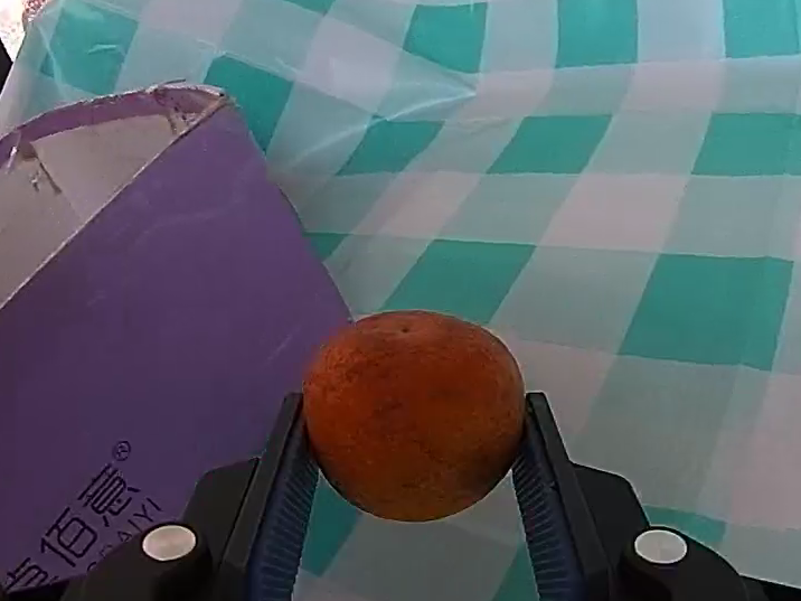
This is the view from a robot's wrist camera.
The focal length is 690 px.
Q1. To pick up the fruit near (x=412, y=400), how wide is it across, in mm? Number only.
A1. 35

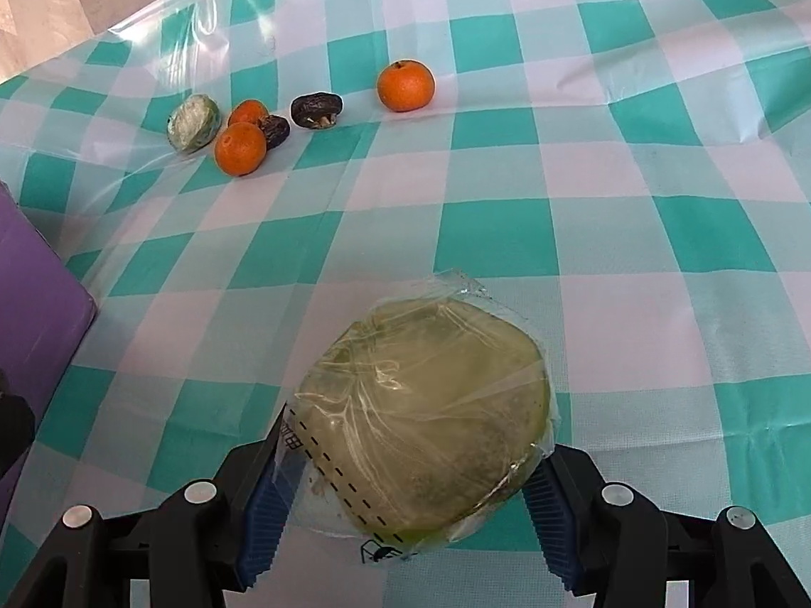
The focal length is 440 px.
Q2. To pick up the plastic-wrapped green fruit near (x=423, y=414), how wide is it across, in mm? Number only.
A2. 53

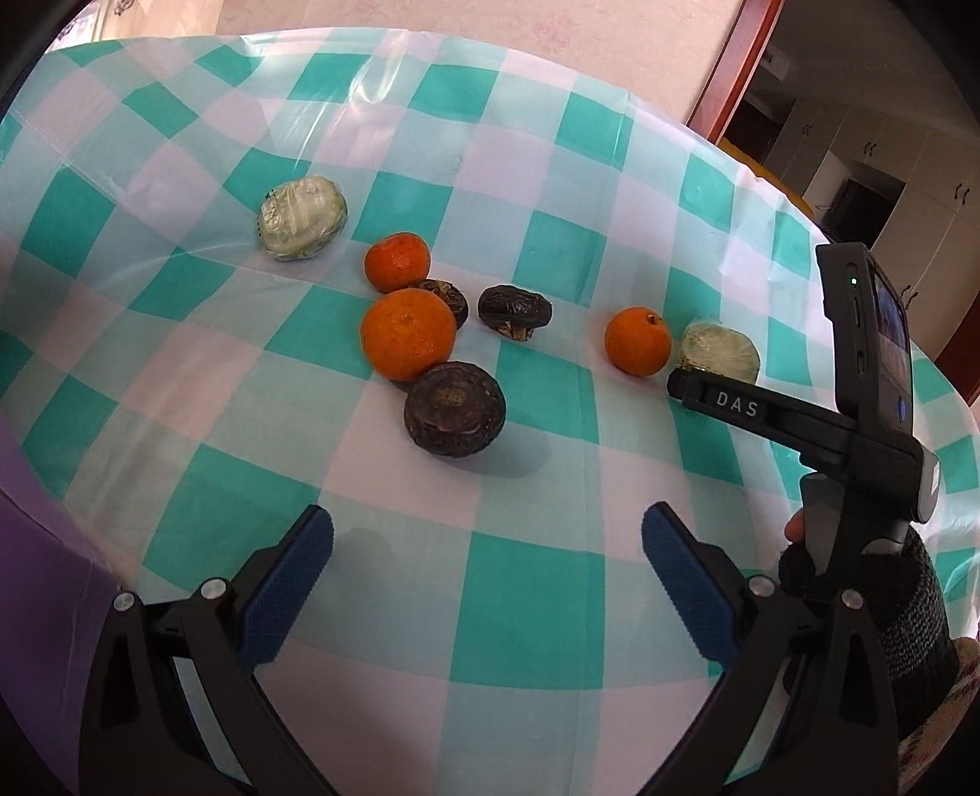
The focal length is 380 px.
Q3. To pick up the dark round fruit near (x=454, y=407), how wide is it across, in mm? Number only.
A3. 38

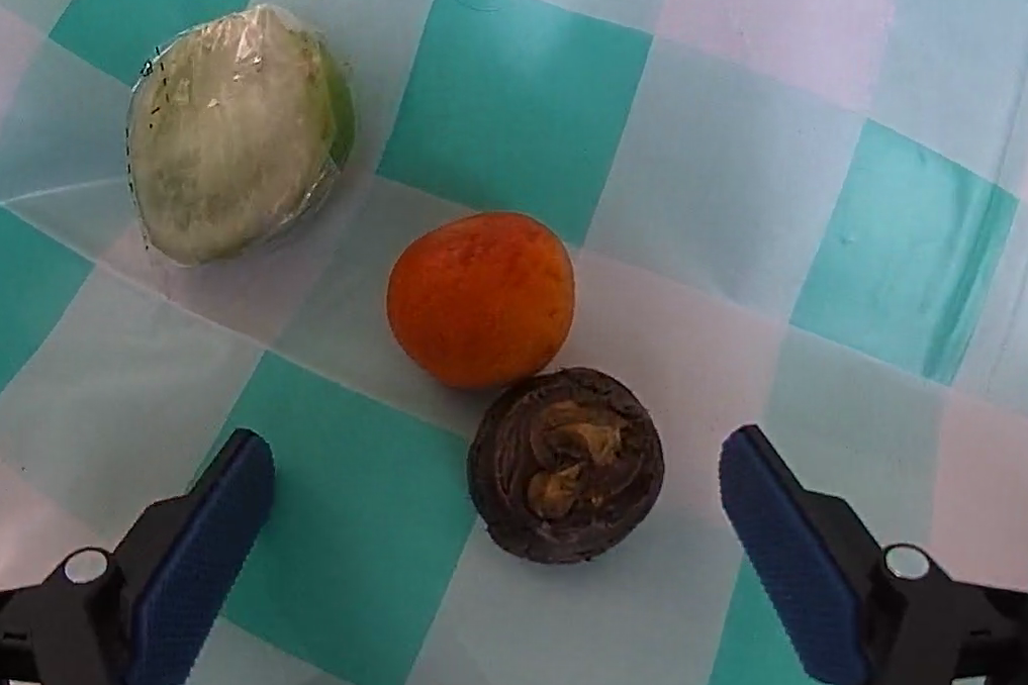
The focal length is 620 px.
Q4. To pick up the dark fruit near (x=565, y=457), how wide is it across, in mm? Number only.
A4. 37

